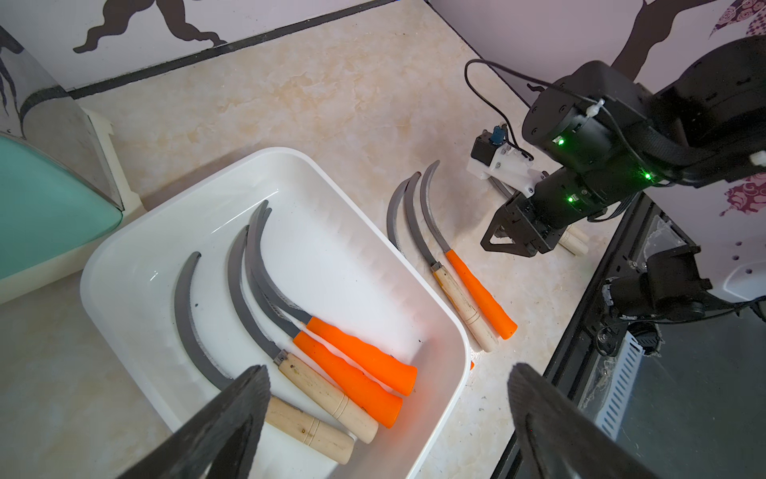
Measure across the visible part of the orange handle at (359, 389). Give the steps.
Actual span ~ 14.2 cm
Edge pixels: (294, 343), (397, 415)
Apparent span = sqrt((397 - 294)**2 + (415 - 343)**2) = 126 px
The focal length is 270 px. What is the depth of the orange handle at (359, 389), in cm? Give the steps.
Depth = focal length * actual span / apparent span = 270 * 14.2 / 126 = 30.4 cm
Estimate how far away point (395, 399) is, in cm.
31.3
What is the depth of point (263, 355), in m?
0.309
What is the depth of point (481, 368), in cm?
37.9
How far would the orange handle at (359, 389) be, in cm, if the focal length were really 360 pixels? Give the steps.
Depth = focal length * actual span / apparent span = 360 * 14.2 / 126 = 40.6 cm
